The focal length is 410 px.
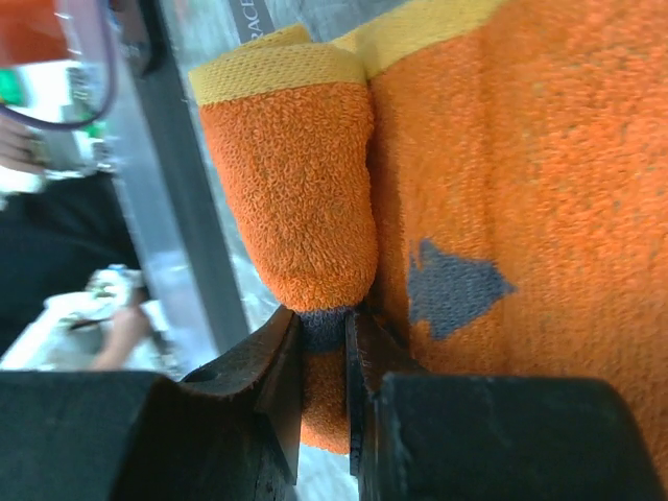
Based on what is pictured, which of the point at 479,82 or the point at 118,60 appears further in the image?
the point at 118,60

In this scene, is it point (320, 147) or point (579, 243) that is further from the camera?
point (320, 147)

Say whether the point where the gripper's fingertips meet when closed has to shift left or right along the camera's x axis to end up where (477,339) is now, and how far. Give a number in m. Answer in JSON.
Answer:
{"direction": "right", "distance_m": 0.036}

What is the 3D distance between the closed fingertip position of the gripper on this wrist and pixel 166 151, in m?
0.256

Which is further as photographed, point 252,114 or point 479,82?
point 252,114

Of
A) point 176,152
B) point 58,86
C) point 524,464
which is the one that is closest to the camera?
point 524,464

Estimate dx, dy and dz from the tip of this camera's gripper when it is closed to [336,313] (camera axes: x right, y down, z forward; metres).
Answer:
(0.004, 0.000, -0.035)

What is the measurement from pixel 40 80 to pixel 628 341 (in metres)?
1.337

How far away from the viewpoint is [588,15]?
2.46 inches

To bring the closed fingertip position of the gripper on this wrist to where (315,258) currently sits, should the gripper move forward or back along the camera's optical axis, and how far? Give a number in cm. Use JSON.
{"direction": "back", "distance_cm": 4.1}

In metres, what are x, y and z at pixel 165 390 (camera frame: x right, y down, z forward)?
(-0.016, 0.013, 0.037)

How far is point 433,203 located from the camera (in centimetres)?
9.4

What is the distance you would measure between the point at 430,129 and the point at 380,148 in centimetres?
1.9

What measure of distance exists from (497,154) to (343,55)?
47 millimetres

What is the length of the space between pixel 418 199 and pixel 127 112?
0.433 m

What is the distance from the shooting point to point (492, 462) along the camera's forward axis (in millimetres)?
29

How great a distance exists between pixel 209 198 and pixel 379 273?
19.8 cm

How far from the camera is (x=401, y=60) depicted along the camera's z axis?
92 mm

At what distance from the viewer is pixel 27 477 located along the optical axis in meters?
0.029

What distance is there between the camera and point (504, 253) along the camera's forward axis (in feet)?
0.276

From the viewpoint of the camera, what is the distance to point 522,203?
77 millimetres

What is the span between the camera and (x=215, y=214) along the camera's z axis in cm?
28.5

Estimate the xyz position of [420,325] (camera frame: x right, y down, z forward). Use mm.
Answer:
(20, 20, 106)

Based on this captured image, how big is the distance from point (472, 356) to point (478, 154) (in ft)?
0.150

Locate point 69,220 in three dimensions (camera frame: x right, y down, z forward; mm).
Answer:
(-635, -64, 945)

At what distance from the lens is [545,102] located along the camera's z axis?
69 millimetres

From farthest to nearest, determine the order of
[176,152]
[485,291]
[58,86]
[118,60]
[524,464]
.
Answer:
[58,86] > [118,60] > [176,152] > [485,291] > [524,464]
